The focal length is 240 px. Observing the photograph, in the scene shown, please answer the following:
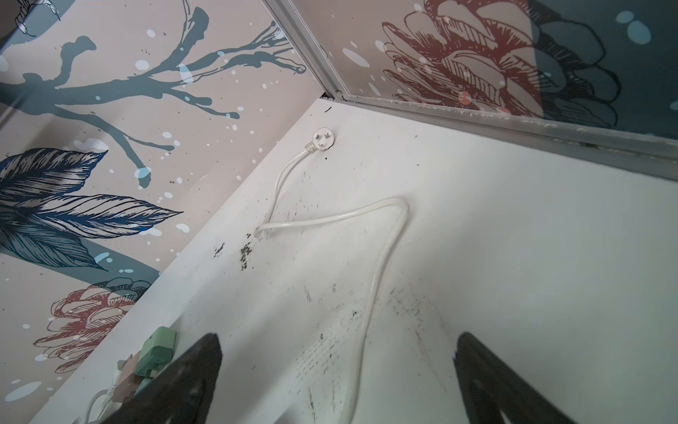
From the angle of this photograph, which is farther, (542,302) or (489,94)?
(489,94)

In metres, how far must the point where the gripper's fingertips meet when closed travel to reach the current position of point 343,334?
0.114

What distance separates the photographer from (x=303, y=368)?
20.3 centimetres

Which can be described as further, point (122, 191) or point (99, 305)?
point (99, 305)

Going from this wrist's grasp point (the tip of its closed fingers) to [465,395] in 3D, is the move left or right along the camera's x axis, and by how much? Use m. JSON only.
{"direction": "right", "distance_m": 0.047}

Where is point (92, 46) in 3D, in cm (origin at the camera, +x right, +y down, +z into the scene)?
(-39.8, -24.4, 38.4)

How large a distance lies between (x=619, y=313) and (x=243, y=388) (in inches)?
11.03

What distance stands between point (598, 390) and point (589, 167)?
123 mm

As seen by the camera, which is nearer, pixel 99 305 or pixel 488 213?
pixel 488 213

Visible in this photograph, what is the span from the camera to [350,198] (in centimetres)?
28.3

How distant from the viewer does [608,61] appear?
0.547ft

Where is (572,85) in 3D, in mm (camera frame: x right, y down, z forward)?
(194, -95, 196)

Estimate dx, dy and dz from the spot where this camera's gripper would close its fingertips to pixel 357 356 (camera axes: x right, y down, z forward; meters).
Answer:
(0.016, 0.055, 0.087)

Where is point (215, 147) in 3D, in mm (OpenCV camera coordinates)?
(-266, -123, 517)

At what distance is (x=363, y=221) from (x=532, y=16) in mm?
203

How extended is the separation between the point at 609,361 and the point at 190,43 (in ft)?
2.030

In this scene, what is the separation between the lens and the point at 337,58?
0.467m

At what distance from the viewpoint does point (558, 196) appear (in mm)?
158

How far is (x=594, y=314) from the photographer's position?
122 millimetres

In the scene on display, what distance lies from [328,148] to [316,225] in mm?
137

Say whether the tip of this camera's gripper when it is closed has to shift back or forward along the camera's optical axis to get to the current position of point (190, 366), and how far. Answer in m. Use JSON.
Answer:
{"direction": "back", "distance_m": 0.018}

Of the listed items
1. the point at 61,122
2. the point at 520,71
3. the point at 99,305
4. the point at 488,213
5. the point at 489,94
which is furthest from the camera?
the point at 99,305

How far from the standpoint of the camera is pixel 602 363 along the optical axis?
11.2 centimetres

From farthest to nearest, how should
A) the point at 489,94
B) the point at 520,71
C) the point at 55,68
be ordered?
1. the point at 55,68
2. the point at 489,94
3. the point at 520,71

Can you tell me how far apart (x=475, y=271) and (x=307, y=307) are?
0.503 ft

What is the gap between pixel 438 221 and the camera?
20.1 centimetres

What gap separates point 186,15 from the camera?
416 mm
